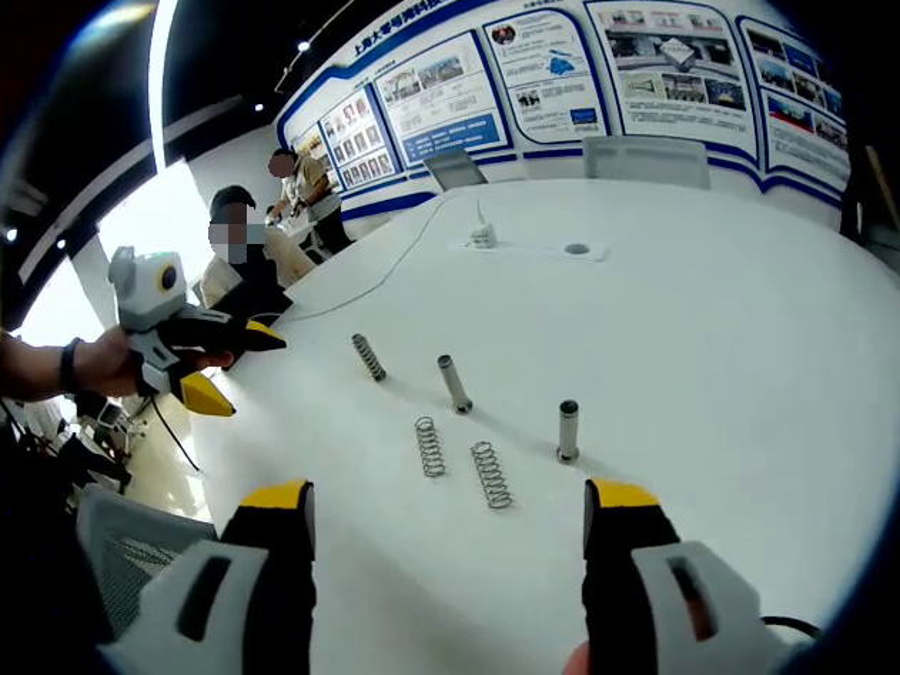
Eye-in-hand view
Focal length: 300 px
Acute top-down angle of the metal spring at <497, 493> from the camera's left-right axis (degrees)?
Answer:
78°.
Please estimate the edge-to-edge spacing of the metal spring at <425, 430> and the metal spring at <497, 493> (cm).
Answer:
2.3 centimetres.
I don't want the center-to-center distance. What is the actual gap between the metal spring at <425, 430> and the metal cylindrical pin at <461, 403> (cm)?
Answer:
2.2 centimetres.
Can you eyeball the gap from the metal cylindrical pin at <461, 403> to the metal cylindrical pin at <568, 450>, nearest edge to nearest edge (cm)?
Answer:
8.3 centimetres.
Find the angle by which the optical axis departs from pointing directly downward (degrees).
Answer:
55°.
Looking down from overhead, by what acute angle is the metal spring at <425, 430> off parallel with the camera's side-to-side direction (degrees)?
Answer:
76°.
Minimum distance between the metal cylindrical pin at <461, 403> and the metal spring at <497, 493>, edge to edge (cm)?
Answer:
3.7 centimetres.
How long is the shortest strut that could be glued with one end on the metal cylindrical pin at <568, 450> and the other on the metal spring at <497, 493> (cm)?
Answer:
4.1 centimetres.
